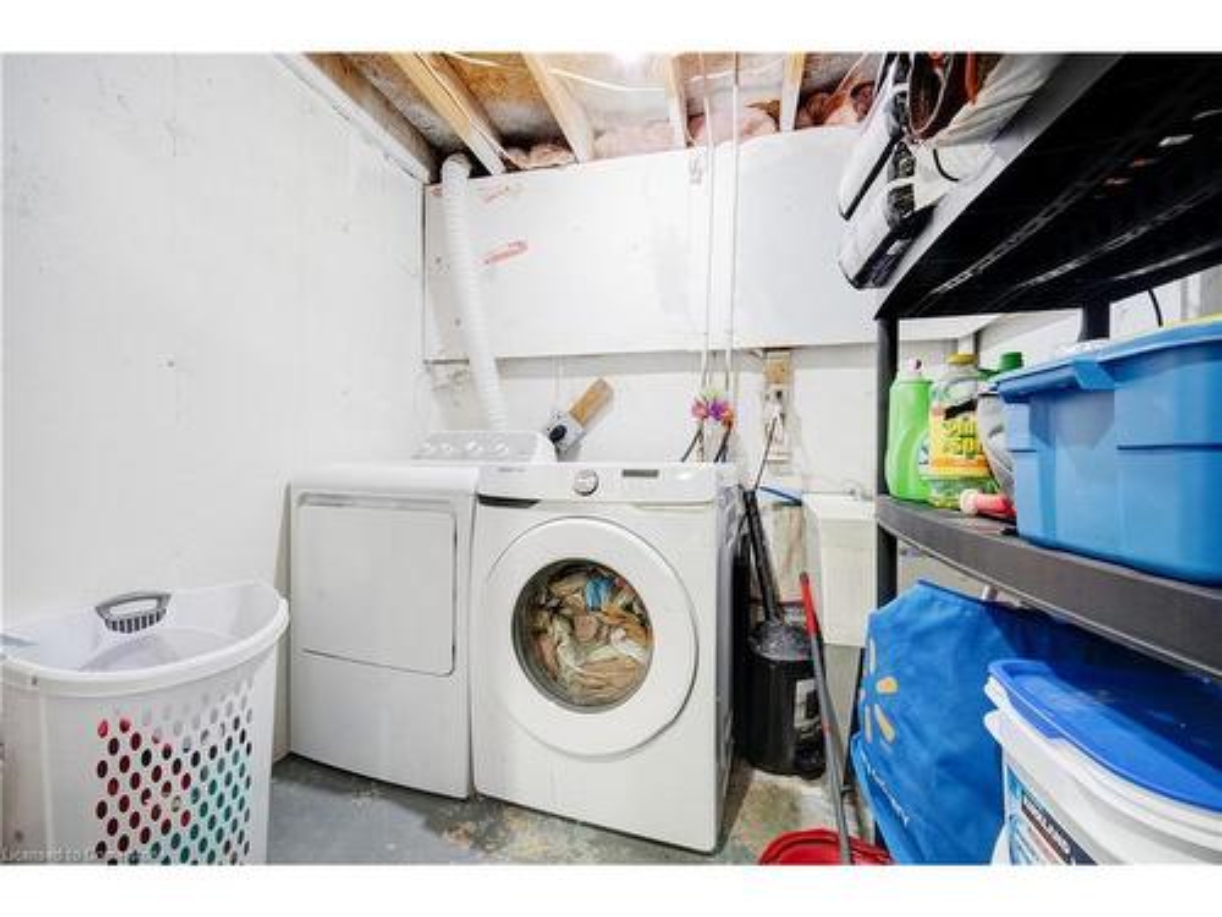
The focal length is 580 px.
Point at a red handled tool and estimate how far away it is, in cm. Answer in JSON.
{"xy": [834, 769], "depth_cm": 133.3}
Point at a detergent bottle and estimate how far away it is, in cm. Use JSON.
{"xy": [956, 434], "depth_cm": 99.1}
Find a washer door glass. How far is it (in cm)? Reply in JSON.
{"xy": [582, 639], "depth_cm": 162.1}
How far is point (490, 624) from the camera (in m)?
1.56
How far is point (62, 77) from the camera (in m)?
1.29
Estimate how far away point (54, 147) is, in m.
1.27
